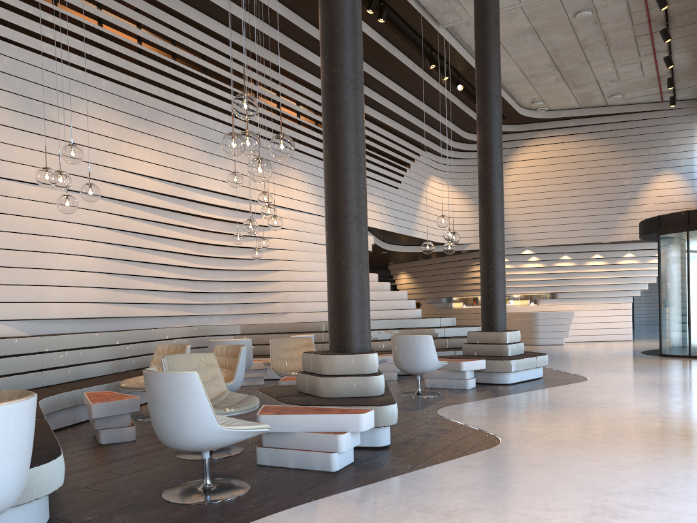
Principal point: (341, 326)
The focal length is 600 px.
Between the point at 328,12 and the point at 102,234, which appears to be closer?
the point at 328,12

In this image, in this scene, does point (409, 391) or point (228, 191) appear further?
point (228, 191)

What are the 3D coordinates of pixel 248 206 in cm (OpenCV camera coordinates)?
(-148, -189, 948)

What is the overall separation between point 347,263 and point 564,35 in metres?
8.91

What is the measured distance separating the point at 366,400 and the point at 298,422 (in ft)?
2.76

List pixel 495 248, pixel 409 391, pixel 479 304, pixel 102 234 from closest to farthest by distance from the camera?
1. pixel 102 234
2. pixel 409 391
3. pixel 495 248
4. pixel 479 304

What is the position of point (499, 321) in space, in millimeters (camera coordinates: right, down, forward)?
(2361, -70, 8943)

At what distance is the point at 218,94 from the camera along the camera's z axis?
8884 mm

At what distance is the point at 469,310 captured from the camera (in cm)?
1846

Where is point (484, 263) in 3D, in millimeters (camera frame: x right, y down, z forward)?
(2146, -946, 8980)

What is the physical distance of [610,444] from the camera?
4538 millimetres

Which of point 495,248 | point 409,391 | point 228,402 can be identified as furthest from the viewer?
point 495,248

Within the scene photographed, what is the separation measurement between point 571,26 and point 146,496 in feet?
36.6

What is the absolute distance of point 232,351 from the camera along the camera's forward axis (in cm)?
616

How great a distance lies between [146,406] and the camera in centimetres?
721

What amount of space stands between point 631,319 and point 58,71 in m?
15.8

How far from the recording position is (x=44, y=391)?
582 centimetres

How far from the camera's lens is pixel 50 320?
21.7 feet

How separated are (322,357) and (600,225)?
1314 cm

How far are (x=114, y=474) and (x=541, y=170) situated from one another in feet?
48.8

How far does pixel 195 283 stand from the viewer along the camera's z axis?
30.5ft

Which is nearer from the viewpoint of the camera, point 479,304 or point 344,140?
point 344,140

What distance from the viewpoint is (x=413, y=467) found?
4.07 metres
